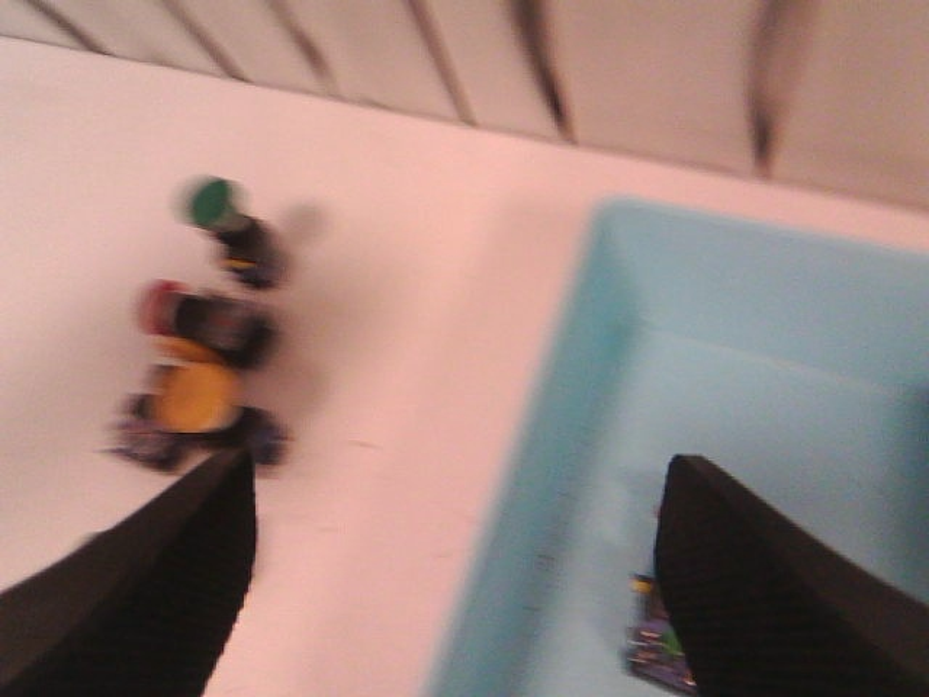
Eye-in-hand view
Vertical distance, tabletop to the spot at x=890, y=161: 3.8 cm
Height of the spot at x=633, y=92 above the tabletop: 6.8 cm
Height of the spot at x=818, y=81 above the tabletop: 9.1 cm
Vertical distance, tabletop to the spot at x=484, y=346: 0.0 cm
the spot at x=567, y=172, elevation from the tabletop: 0.0 cm
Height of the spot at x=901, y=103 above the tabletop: 8.4 cm
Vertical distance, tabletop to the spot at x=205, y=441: 1.7 cm
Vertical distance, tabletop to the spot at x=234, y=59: 2.5 cm
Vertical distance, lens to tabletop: 37.8 cm
